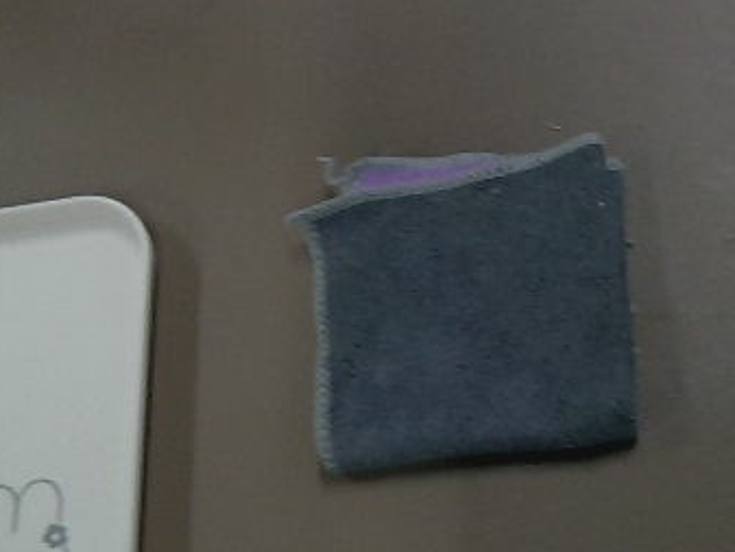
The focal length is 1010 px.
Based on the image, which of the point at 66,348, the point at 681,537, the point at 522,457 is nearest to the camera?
the point at 681,537

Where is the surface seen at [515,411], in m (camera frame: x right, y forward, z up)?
(0.054, 0.367, -0.050)

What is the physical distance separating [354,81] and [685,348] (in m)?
0.189

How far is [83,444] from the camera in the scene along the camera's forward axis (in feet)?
1.403

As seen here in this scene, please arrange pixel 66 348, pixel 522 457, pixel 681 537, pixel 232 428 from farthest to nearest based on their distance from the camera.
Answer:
pixel 66 348 > pixel 232 428 > pixel 522 457 > pixel 681 537

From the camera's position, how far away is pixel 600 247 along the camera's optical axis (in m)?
0.378

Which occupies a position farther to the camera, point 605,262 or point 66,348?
point 66,348

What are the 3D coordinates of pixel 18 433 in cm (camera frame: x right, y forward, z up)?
(-14.5, 43.9, -6.6)

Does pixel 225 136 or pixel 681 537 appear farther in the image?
pixel 225 136

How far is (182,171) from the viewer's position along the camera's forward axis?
466 mm

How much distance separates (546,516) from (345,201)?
5.94 inches

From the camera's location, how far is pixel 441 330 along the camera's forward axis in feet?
1.277

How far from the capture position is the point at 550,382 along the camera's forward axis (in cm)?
36.7

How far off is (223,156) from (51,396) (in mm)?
126

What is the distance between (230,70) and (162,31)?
0.044 metres

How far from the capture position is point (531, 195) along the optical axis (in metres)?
0.399

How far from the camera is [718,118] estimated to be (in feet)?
1.304

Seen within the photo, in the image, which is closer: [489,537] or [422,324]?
[489,537]

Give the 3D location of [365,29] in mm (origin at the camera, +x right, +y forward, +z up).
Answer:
(0, 465, 110)

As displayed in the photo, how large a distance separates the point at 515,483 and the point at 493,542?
23 millimetres

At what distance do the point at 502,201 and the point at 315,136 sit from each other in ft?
0.314

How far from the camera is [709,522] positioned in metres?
0.340

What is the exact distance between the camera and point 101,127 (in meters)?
0.488
